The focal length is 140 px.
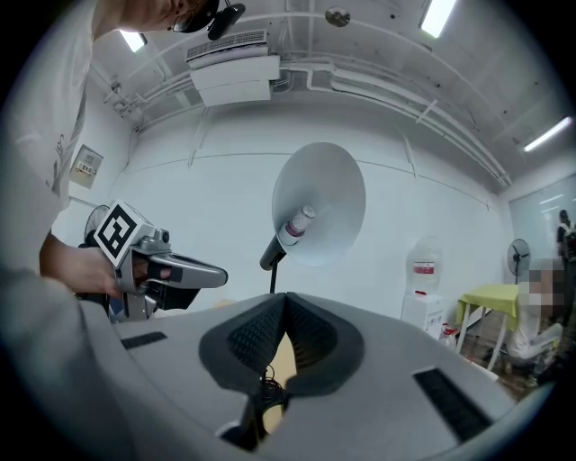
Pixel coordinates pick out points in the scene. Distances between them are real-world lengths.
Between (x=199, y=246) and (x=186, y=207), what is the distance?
1.466 feet

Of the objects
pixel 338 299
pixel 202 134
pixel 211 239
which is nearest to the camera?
pixel 338 299

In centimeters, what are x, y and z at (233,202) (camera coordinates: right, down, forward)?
(-51.5, -24.2, 119.3)

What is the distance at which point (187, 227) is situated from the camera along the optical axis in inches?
45.62

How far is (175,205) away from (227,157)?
768 millimetres

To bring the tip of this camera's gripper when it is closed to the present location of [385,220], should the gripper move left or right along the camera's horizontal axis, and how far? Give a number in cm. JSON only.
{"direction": "right", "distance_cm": 91.8}

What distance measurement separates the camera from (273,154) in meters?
1.283

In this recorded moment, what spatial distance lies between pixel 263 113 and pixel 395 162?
172.7 cm

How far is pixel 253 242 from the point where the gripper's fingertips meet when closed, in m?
1.057

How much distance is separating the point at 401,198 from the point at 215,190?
1.905 m

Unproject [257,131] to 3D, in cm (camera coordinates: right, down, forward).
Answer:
(-36.5, -112.8, 136.1)

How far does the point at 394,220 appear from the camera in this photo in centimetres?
112.8

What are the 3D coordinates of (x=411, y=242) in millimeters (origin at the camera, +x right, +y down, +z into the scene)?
(1218, 143, 1081)

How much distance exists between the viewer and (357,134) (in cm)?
132.9

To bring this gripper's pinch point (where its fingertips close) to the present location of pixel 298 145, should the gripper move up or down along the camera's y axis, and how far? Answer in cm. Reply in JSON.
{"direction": "up", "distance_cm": 92.5}

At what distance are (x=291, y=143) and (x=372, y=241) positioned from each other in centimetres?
126.2

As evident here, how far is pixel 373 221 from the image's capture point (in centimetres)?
113.0

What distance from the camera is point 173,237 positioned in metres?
1.145

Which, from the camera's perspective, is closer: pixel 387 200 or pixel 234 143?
pixel 387 200

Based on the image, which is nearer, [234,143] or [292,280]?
[292,280]

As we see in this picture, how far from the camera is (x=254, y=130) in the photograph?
1.366 metres

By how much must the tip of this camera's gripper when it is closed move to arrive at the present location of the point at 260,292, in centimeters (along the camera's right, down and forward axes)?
(-22.9, 47.1, 93.5)

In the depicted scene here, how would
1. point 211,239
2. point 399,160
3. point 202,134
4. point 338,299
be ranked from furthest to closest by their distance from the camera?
point 202,134 > point 399,160 > point 211,239 > point 338,299

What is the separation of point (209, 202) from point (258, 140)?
0.844 m

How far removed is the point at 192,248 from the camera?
44.09 inches

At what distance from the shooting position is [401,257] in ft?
3.481

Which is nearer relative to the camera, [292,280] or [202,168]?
[292,280]
